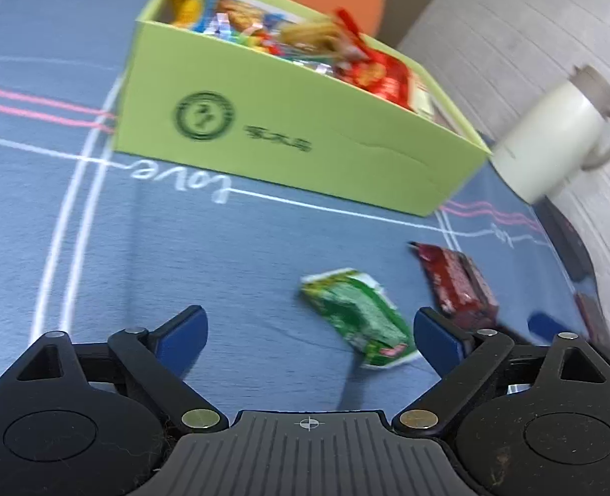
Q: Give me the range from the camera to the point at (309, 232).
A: 25.4 cm.
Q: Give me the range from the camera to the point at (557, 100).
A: 46.5 cm.
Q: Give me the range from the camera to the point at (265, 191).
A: 25.6 cm.
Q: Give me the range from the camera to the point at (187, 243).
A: 20.0 cm.
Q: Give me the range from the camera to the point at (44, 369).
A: 7.7 cm.
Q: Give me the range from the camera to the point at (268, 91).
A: 20.0 cm.
